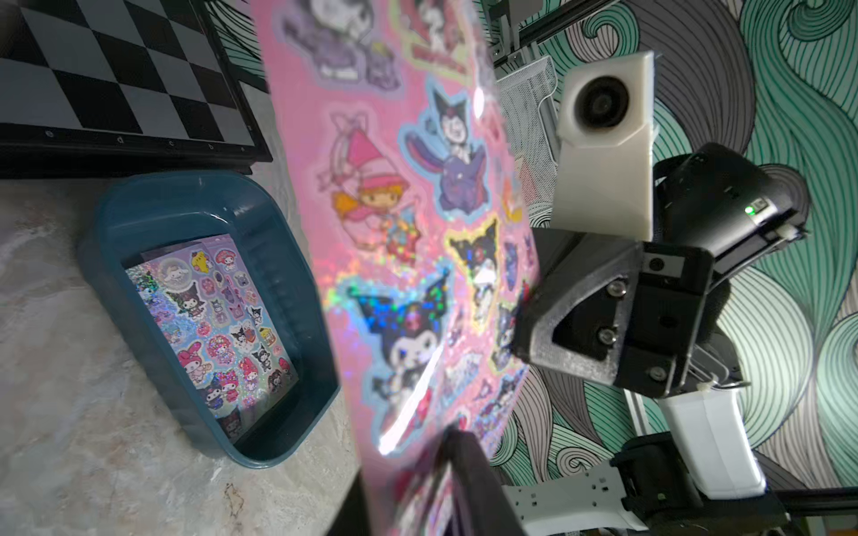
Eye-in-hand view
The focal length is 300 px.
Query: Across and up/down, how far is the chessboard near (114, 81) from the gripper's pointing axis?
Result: Left by 25.3 cm; up by 10.9 cm.
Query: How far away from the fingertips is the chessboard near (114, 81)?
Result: About 35.6 cm.
